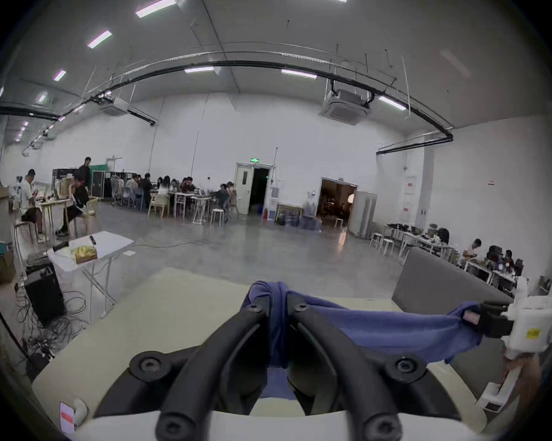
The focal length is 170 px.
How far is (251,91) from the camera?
594.9cm

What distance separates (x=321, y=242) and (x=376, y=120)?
20.092ft

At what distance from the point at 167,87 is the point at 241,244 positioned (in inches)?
304.66

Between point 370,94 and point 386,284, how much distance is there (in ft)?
12.673

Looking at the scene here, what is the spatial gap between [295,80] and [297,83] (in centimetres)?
22.0

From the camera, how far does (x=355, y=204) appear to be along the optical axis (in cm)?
670.3

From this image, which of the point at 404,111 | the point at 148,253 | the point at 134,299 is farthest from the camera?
the point at 404,111

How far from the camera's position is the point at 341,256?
402.8 cm

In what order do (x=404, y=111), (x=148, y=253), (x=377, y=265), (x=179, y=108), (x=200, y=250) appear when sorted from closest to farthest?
(x=148, y=253) < (x=200, y=250) < (x=377, y=265) < (x=404, y=111) < (x=179, y=108)

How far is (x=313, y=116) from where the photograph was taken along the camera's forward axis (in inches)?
246.63

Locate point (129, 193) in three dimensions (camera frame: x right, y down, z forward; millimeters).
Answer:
(-4827, -888, 4286)

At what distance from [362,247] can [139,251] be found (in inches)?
229.20

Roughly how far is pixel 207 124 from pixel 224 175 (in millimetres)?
2471

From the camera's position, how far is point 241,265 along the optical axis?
110.02 inches

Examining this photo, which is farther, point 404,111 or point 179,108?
point 179,108

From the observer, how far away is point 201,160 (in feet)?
21.468

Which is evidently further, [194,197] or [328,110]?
[194,197]

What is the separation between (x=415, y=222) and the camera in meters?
5.738

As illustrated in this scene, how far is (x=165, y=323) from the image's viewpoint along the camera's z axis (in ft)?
2.208

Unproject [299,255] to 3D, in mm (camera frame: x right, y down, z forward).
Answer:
(516, 774, 3742)

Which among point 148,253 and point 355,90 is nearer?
point 148,253

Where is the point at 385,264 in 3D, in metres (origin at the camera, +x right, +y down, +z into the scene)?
(2.816, 1.122, 3.771)

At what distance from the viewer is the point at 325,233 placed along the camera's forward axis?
630.0cm
